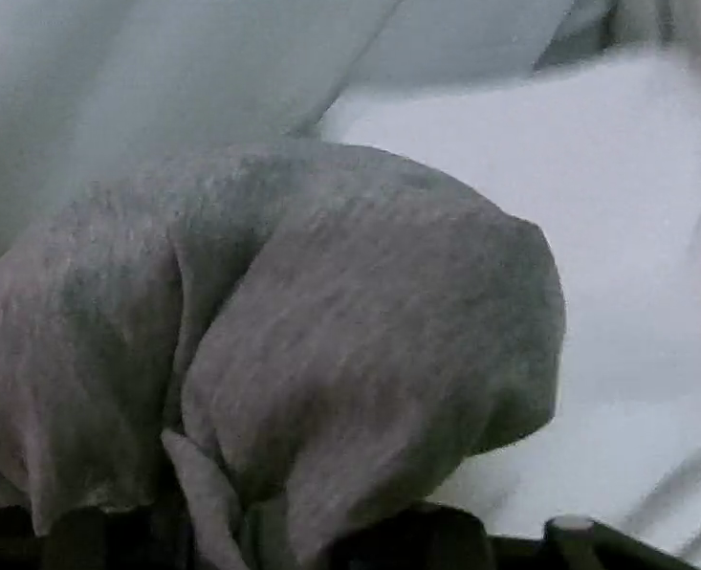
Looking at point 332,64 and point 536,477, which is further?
point 332,64

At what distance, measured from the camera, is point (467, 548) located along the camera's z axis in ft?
0.28

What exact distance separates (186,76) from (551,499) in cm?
27.4

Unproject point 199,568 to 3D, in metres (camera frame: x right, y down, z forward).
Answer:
(-0.020, 0.039, 0.090)

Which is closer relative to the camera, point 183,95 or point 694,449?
point 694,449

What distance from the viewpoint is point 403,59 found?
1.339ft

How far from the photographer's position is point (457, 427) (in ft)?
0.30

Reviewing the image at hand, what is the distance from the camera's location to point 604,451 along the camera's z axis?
26.9 cm

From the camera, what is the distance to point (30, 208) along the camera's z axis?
0.37 metres

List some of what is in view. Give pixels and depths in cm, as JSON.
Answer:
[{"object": "folded white cloth", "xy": [622, 286], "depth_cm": 32.0}]

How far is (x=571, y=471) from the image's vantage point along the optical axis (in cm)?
26.8

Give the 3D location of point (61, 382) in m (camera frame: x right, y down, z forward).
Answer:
(-0.044, 0.015, 0.102)

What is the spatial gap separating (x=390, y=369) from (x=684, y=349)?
24.3 cm

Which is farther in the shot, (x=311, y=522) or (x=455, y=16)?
(x=455, y=16)

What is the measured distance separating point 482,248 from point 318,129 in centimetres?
32.9

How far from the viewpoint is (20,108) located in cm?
33.3

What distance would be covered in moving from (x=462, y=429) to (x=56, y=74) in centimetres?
31.7

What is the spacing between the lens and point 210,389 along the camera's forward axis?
3.98 inches
